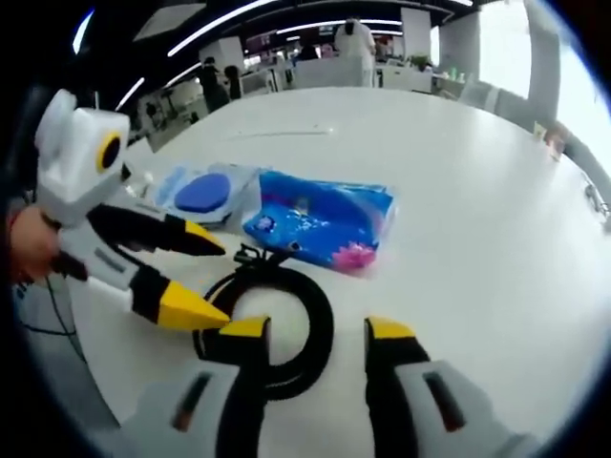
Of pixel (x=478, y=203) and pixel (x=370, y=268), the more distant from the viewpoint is pixel (x=478, y=203).
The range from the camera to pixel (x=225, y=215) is 20.2 cm.
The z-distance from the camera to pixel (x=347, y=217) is 18.3 cm.
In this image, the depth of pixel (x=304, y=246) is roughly 17.6 cm.
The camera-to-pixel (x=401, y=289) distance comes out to 14.6 cm.
